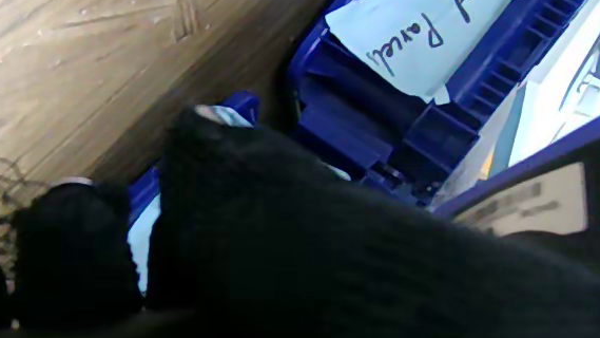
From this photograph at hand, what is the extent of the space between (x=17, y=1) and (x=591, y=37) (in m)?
0.821

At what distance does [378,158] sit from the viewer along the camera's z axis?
0.362 m

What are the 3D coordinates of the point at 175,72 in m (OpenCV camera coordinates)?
(-0.067, -0.052, 0.310)

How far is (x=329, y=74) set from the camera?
0.427 metres

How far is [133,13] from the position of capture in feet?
0.816

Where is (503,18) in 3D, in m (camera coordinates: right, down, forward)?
(0.129, -0.097, 0.433)

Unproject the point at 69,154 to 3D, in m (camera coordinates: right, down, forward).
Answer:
(-0.110, -0.008, 0.264)

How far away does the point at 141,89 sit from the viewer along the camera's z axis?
289mm

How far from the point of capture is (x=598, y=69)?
0.858m

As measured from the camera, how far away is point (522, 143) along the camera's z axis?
77.9 centimetres

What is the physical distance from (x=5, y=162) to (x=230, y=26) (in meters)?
0.155

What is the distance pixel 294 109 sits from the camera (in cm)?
46.2

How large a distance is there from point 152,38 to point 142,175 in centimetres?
8.1

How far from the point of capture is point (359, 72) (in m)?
0.424

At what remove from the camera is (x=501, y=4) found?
438 mm

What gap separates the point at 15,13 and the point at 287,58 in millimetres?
267

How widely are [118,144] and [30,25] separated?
0.110 metres

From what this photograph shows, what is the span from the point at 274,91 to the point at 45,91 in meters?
0.247
